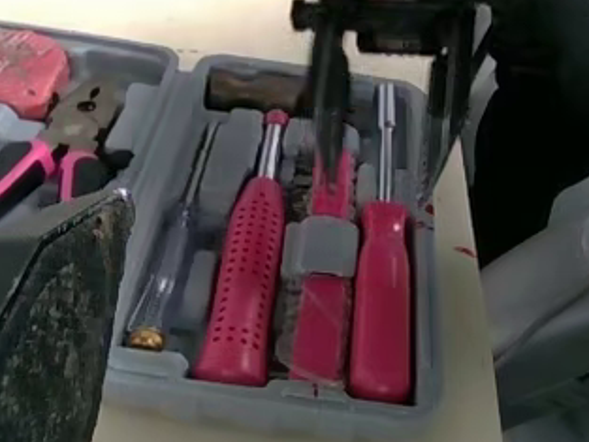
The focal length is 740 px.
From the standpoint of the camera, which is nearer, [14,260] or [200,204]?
[14,260]

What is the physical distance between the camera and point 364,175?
324mm

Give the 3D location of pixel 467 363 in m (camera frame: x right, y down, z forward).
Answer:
(0.065, 0.053, 0.282)

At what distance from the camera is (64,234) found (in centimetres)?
8.1

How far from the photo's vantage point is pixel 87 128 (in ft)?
1.07

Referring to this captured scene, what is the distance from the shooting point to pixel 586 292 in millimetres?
444

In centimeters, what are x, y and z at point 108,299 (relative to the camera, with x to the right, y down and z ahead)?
(-2.4, 1.0, 9.7)

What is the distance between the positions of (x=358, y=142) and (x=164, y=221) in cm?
10.0

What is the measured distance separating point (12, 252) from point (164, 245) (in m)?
0.21

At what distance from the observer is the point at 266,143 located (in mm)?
331

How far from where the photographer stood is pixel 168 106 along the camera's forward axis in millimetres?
345

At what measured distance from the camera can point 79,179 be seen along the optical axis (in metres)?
0.30

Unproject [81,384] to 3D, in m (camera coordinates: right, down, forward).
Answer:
(-0.024, 0.018, 0.086)

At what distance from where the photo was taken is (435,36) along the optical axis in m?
0.27

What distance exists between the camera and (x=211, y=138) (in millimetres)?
334

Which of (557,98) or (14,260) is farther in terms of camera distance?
(557,98)

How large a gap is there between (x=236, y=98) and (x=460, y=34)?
0.12 metres

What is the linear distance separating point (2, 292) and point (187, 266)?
0.21 meters

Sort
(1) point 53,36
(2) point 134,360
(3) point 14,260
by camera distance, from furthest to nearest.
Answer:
(1) point 53,36, (2) point 134,360, (3) point 14,260

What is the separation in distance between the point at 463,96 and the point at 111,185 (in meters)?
0.14

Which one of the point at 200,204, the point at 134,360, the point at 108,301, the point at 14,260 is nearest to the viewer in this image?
the point at 14,260
